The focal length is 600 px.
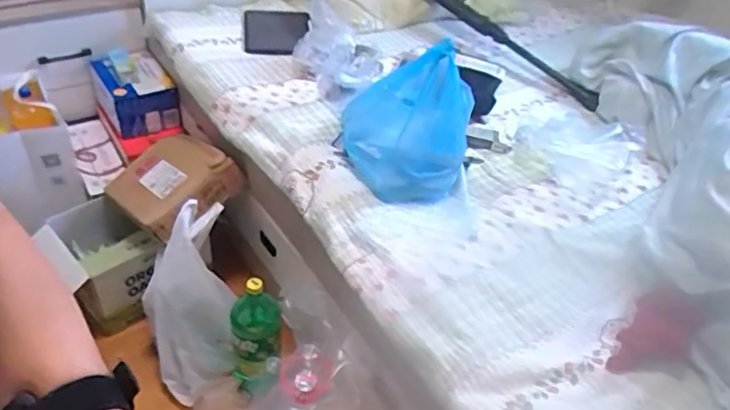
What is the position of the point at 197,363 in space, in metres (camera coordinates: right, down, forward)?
(-0.353, 0.333, 1.267)

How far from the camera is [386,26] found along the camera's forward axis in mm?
1642

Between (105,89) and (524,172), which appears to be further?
(105,89)

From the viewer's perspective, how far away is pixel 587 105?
4.566 ft

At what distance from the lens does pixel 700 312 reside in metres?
0.926

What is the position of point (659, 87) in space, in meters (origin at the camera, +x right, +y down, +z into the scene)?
(0.640, -0.256, 1.294)

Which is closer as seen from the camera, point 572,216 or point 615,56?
point 572,216

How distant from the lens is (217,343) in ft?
4.212

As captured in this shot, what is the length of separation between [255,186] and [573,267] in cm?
66.7

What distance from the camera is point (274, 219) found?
1290 millimetres

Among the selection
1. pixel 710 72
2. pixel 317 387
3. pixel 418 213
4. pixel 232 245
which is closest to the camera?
pixel 317 387

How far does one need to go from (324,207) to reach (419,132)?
23.0 centimetres

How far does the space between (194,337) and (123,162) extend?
1.856ft

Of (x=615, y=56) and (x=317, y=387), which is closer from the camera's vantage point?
(x=317, y=387)

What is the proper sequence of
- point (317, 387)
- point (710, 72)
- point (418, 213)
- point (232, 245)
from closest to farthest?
1. point (317, 387)
2. point (418, 213)
3. point (710, 72)
4. point (232, 245)

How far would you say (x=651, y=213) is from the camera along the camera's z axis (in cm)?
114.0

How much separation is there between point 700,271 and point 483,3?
0.849 meters

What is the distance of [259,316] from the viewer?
1274mm

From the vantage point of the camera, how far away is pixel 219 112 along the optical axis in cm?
135.2

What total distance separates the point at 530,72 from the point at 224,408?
3.351ft

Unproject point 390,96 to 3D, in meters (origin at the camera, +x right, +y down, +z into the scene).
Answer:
(0.050, -0.214, 1.183)

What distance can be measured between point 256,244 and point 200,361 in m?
0.300

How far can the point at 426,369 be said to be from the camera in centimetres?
93.0
